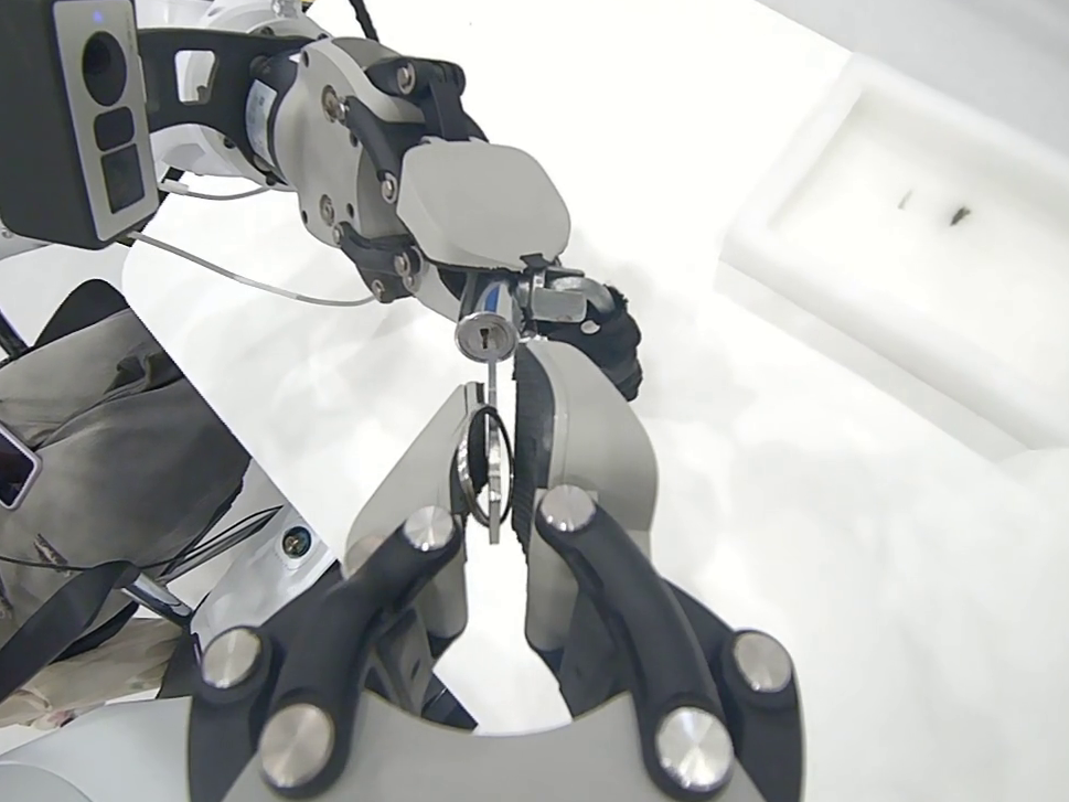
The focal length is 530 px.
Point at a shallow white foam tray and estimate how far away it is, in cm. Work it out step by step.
Pixel: (1008, 306)
Endpoints: (891, 361), (1025, 137)
Apparent span = √((1025 − 891)² + (361 − 137)²) = 261 px
Real span ≈ 17.1 cm
Depth = focal length × real span ÷ apparent span = 530 × 17.1 ÷ 261 = 34.7 cm
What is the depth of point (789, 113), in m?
0.42
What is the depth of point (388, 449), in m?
0.47
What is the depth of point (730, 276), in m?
0.41
